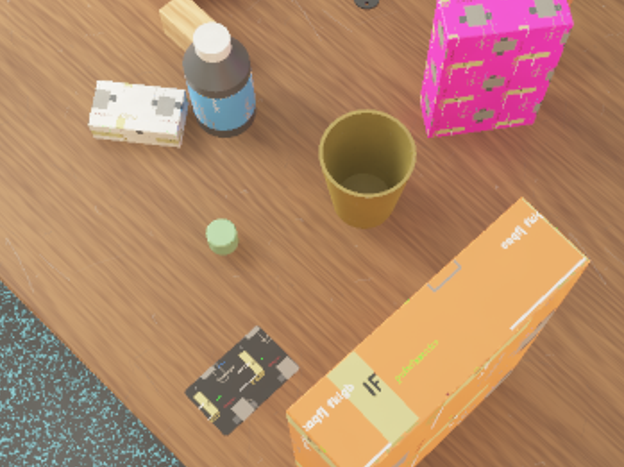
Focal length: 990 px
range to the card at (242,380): 84 centimeters
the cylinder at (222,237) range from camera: 87 centimeters
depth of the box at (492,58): 81 centimeters
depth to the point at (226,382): 84 centimeters
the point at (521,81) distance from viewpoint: 85 centimeters
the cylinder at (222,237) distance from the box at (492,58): 28 centimeters
